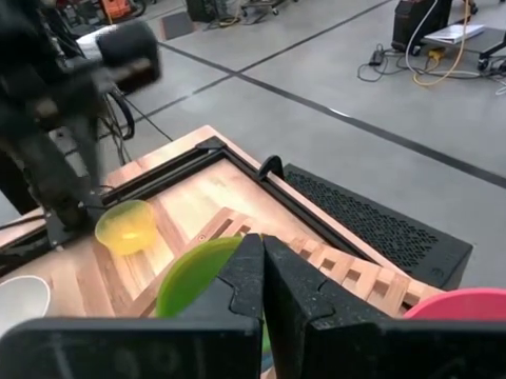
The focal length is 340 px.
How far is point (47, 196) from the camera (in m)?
0.68
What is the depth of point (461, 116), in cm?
213.8
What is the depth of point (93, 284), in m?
0.64
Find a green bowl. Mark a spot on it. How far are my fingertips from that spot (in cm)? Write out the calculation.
Where the fingertips would meet: at (263, 249), depth: about 10.9 cm
Green bowl: at (194, 272), depth: about 32.6 cm
Ahead = object depth - fingertip depth = 32.6 - 10.9 = 21.7 cm
Right of the fingertips: about -4.4 cm
Down from the fingertips: about 5.8 cm
Total distance = sqrt(ahead^2 + right^2 + down^2) = sqrt(21.7^2 + (-4.4)^2 + 5.8^2) = 22.9 cm
